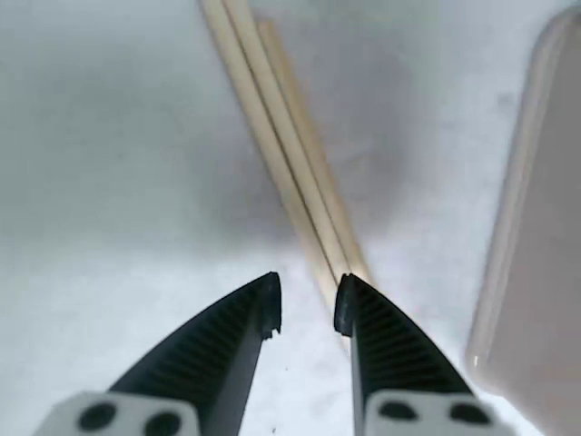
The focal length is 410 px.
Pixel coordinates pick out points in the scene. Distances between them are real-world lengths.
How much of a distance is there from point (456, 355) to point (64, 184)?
16.1cm

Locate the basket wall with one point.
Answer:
(536, 255)

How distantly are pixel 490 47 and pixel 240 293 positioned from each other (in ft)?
0.40

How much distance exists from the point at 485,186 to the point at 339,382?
3.77 inches

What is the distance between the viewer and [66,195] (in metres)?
0.13

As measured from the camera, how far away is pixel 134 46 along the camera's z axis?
12.3 cm

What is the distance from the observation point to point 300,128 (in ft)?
0.45

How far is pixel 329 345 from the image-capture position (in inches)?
6.26

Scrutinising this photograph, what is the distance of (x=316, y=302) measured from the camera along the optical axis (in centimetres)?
15.4

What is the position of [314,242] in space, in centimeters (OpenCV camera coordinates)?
(0.5, 0.9, 14.7)

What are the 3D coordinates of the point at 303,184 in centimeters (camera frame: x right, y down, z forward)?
(0.1, -1.2, 14.1)

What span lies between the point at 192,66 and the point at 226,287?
0.07m

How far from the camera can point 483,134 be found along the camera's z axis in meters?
0.15

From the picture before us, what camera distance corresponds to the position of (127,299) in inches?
5.47

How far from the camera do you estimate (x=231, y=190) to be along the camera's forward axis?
0.14 m
